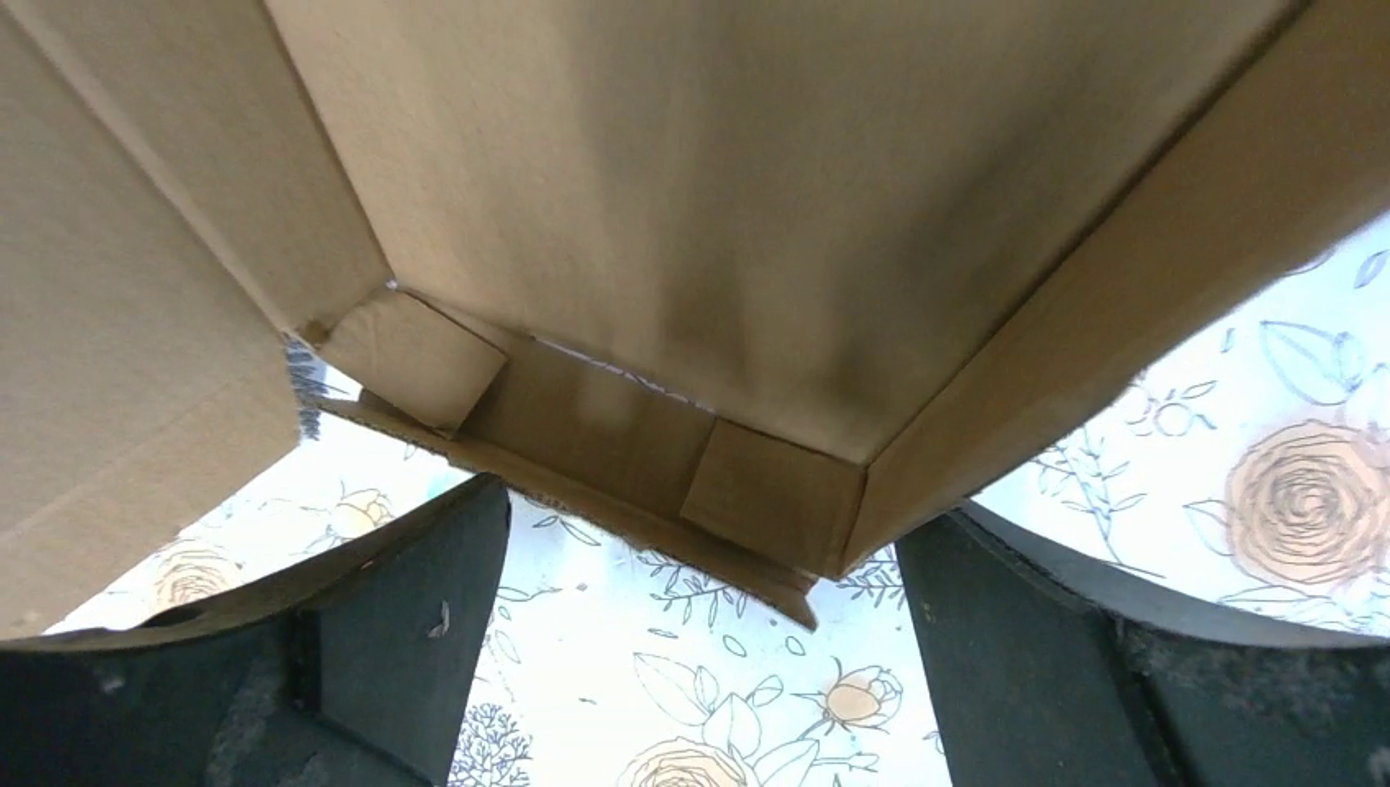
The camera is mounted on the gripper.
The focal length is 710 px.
Operator: The cardboard strip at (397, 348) is fixed in place; which horizontal direction should the box at (731, 261) be shifted to reach it?
Robot: left
Operator: With fingers that open to 1.2 centimeters, is the cardboard strip narrow enough for the gripper to close around it? Yes or no?
Robot: no
